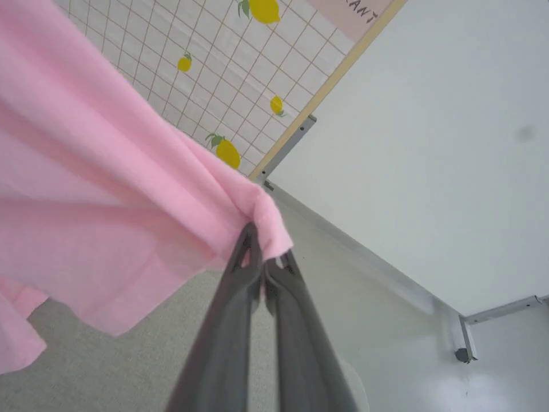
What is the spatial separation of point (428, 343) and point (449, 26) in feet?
3.37

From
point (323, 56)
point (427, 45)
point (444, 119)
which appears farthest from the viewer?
point (444, 119)

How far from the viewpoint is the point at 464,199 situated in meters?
0.94

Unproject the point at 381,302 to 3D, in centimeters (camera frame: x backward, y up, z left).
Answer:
(-112.5, -37.6, -41.1)

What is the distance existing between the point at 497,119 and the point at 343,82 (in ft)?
1.34

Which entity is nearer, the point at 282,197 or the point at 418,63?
the point at 418,63

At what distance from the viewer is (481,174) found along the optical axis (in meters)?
0.87

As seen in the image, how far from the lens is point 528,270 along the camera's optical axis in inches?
41.56

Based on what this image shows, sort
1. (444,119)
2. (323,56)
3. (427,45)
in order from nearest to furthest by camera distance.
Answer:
(323,56) → (427,45) → (444,119)

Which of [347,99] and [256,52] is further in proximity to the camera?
[347,99]

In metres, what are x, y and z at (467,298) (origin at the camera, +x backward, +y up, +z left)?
(-1.217, -0.385, -0.798)

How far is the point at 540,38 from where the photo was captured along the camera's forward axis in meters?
0.63

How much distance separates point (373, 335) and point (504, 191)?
2.007ft

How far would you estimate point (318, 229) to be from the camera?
116.9cm

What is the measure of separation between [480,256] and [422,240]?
8.21 inches

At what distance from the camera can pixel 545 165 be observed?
0.81 metres

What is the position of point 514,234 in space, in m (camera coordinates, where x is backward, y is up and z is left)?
(-0.977, -0.094, -0.794)

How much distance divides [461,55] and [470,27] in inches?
2.30

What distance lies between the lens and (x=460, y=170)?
0.87m

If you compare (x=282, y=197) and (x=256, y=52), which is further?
(x=282, y=197)

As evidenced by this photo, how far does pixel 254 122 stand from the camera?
2.350 ft

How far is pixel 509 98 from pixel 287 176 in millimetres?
637

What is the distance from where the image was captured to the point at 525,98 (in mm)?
715
